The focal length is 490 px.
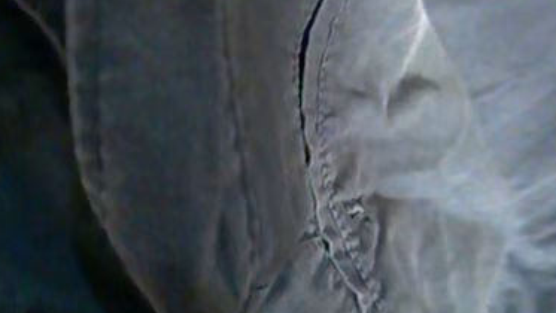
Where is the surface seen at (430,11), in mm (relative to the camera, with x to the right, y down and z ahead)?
(84, -82, 291)

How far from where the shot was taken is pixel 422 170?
299 mm

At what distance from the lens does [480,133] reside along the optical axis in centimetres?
30.7

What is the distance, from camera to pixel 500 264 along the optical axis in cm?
32.0

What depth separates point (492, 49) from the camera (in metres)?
0.303

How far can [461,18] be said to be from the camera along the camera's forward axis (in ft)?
0.971

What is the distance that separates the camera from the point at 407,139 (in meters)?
0.290

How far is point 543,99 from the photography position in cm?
31.0

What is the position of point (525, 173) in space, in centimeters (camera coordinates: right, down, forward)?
(14.7, 1.1, 31.3)

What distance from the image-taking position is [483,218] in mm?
313

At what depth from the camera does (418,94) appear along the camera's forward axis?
0.288m
